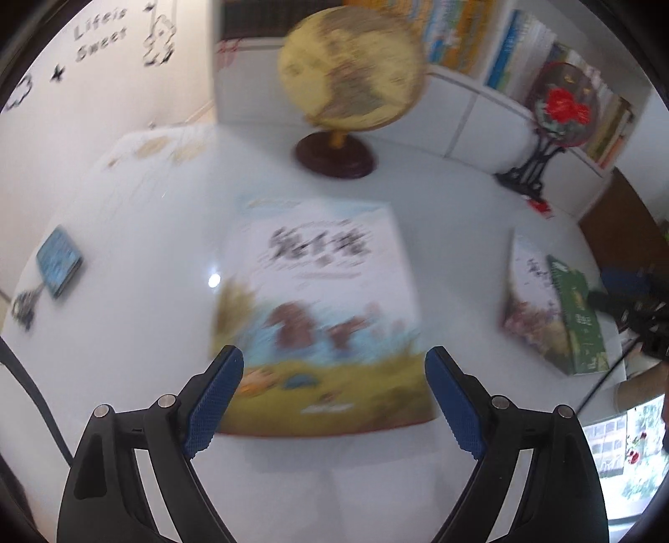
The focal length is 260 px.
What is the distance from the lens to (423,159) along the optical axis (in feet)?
1.47

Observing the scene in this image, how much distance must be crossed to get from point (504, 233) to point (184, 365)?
504mm

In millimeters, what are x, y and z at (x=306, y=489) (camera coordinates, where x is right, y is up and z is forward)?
(-22, -181, 164)

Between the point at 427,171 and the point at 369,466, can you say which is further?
the point at 427,171

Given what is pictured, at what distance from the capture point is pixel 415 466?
18.5 centimetres

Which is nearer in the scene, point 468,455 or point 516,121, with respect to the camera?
point 468,455

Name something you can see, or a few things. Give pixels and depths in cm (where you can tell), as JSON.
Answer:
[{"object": "small blue book", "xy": [58, 260]}, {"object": "yellow globe", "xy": [351, 70], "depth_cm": 19.0}, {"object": "white illustrated book", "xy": [527, 292], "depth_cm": 31.4}, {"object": "green book", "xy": [578, 317]}]

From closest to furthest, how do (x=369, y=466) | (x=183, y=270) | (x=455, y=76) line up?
(x=369, y=466)
(x=183, y=270)
(x=455, y=76)

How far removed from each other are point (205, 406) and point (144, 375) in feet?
0.61

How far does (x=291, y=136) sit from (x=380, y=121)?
9.00 inches

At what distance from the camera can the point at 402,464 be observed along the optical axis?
0.19 meters

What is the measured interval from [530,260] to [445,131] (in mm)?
294

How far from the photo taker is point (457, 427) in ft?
0.25

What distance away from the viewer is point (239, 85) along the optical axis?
34.5 cm

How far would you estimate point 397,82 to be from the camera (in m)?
0.21

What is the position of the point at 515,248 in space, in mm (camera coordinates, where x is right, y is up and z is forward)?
(317, 51, 358)

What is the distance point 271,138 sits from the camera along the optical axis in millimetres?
413

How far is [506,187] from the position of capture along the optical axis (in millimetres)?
457
